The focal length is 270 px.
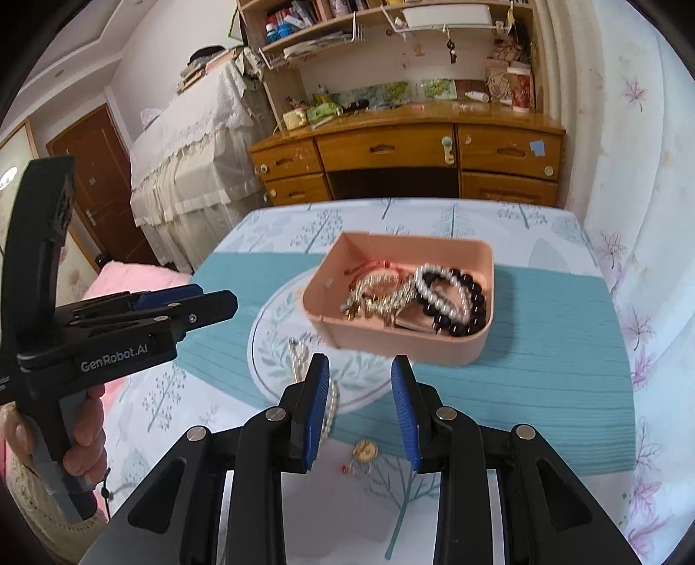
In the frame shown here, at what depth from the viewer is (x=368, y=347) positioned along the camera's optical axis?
0.24m

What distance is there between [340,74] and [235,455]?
61.02 inches

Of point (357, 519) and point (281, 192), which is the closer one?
point (357, 519)

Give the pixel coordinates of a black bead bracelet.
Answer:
(471, 300)

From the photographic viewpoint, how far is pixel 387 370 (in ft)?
0.78

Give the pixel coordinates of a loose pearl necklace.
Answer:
(297, 352)

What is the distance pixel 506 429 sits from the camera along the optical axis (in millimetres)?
172

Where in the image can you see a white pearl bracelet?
(438, 291)

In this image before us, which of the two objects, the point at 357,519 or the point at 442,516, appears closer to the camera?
the point at 442,516

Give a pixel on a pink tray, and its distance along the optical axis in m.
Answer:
[484, 260], 0.267 m

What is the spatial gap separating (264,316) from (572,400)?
0.35 m

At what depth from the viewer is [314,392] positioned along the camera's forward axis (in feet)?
0.29

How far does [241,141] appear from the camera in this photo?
3.314 ft

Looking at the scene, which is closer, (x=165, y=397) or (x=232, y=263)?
(x=165, y=397)

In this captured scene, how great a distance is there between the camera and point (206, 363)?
0.962 ft

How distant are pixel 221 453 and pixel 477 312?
0.24m

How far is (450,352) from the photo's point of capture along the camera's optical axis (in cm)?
20.5

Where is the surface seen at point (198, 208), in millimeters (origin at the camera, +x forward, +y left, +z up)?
(1215, 883, 499)

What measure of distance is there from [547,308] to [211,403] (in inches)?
15.14

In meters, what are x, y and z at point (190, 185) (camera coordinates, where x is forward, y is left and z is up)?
(1.111, 0.890, 0.601)

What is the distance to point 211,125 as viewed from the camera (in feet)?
3.01
